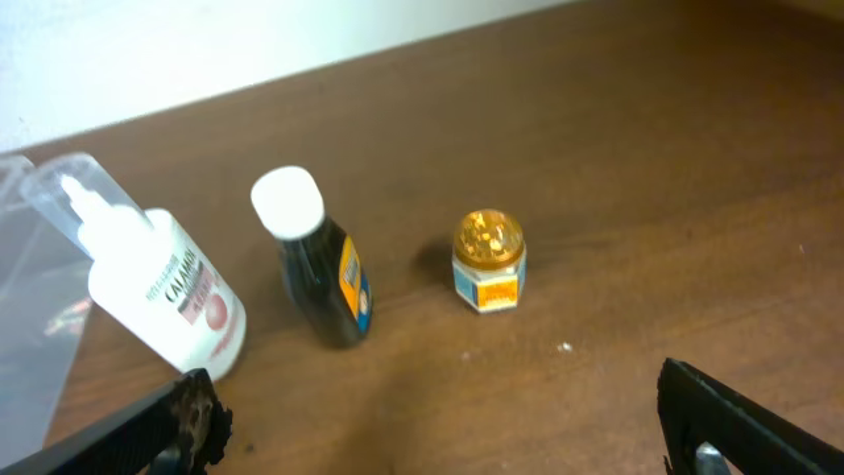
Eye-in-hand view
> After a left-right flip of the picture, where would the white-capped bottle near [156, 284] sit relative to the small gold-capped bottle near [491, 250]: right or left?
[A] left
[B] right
B
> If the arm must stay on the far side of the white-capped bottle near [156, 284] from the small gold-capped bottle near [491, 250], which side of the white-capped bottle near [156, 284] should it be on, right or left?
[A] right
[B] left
B
